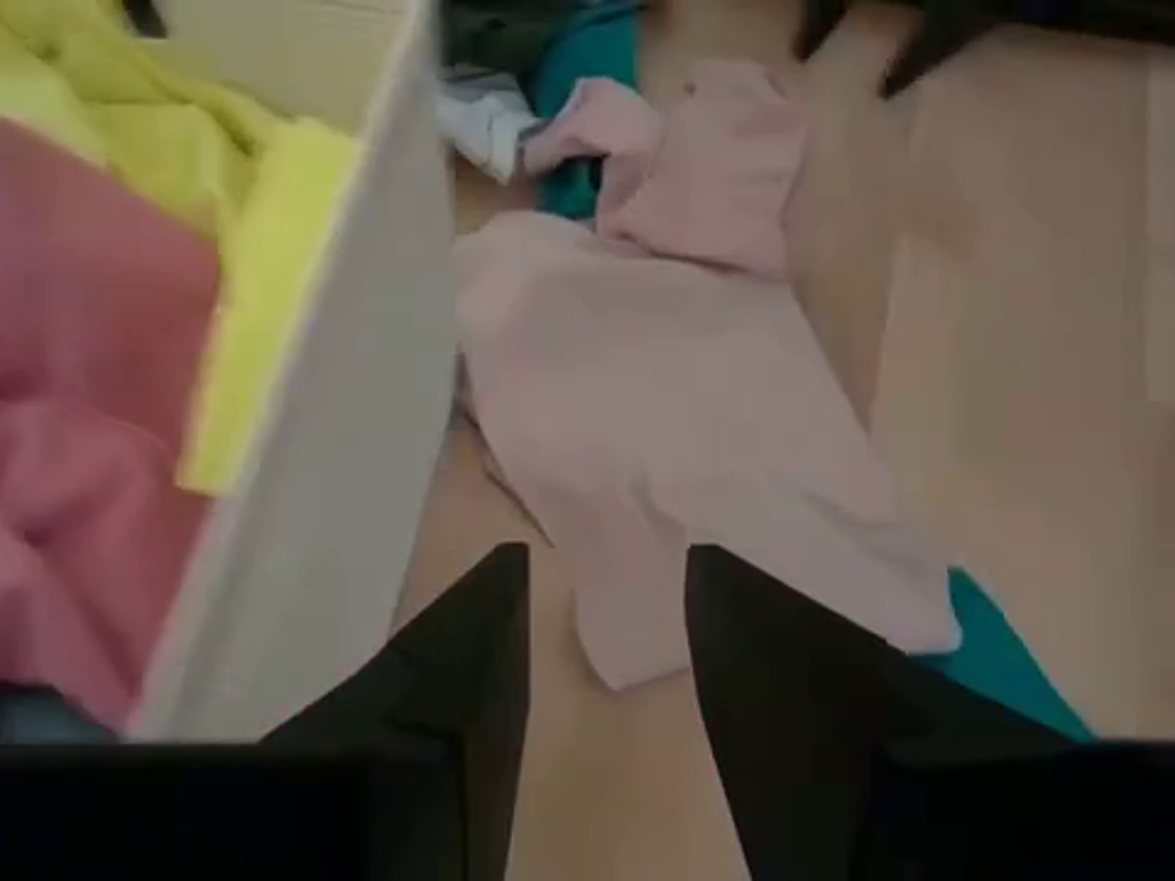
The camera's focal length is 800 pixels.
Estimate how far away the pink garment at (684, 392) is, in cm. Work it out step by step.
Real span ≈ 17.2 cm
Opposite edges: (494, 454), (817, 349)
Span in the image = sqrt((817 - 494)^2 + (454 - 349)^2) = 340 px
Depth = focal length * real span / span in the image = 800 * 17.2 / 340 = 40.5 cm
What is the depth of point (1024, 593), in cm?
35.1
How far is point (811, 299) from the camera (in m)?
0.415
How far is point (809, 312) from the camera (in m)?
0.412
